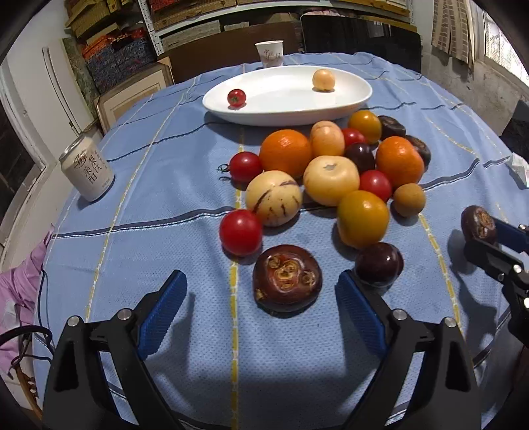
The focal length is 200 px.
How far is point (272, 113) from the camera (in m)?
0.19
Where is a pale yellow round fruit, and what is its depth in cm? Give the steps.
Location: (274, 197)
Edge pixels: (254, 177), (293, 217)
Size in the image = √((293 - 254)² + (217 - 177)²) = 56 px
Real size ≈ 3.9 cm
Depth = focal length × real size / size in the image = 200 × 3.9 / 56 = 13.9 cm
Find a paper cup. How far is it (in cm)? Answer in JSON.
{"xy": [270, 51], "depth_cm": 38.0}
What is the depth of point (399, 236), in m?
0.13
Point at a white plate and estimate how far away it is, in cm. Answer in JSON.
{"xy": [281, 97], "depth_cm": 28.4}
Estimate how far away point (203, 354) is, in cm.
10.4
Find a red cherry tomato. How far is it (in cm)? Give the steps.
Location: (241, 229)
Edge pixels: (240, 209), (240, 256)
Size in the image = 256 - 209 = 47 px
Real size ≈ 3.0 cm
Depth = focal length × real size / size in the image = 200 × 3.0 / 47 = 12.8 cm
